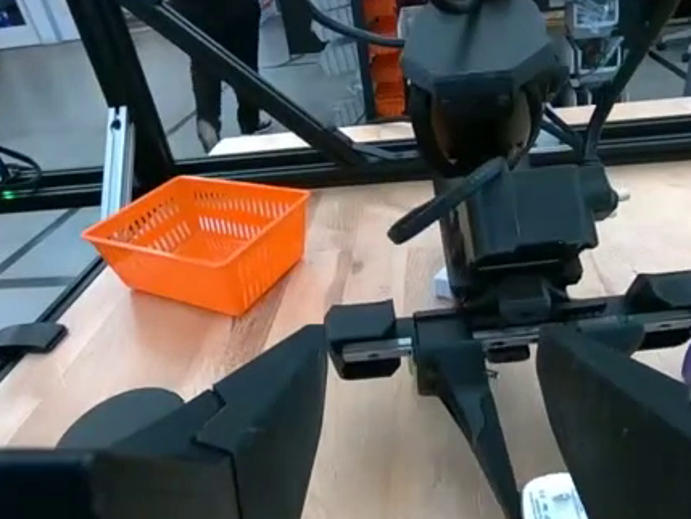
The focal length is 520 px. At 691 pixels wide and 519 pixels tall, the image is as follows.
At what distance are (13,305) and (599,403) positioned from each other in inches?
88.49

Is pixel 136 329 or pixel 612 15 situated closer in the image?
pixel 136 329

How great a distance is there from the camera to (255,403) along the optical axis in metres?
0.07

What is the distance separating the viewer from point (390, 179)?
0.54 meters

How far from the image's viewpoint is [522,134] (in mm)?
236

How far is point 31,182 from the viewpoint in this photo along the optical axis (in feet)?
2.14

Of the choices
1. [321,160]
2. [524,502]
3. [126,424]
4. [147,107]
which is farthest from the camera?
[321,160]

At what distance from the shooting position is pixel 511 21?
225mm

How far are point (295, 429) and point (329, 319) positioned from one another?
167 mm

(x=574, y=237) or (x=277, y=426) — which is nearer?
(x=277, y=426)

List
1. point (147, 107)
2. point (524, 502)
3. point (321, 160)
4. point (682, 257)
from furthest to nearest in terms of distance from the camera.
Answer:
1. point (321, 160)
2. point (147, 107)
3. point (682, 257)
4. point (524, 502)

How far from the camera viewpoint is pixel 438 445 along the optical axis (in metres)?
0.27

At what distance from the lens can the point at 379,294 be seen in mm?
389

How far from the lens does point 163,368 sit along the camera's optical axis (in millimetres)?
360

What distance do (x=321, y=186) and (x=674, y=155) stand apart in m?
0.35

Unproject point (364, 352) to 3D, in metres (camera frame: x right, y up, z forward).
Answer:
(0.009, -0.042, 0.237)

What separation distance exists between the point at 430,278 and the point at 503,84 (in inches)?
8.00

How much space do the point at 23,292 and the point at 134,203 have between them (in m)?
1.87

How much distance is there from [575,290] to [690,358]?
9.7 cm

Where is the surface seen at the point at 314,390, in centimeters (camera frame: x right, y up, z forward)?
(-0.5, -2.3, 9.3)

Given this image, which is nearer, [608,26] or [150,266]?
[150,266]

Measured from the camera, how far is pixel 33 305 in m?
1.93

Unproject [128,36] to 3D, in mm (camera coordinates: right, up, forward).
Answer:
(-203, 210, 502)
